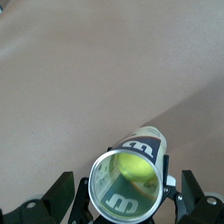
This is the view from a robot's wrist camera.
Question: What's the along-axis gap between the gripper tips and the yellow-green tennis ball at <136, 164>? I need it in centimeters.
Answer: 3.7 cm.

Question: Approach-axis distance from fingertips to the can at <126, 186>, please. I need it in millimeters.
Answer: 31 mm.

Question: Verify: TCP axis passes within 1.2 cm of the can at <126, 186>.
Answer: No.

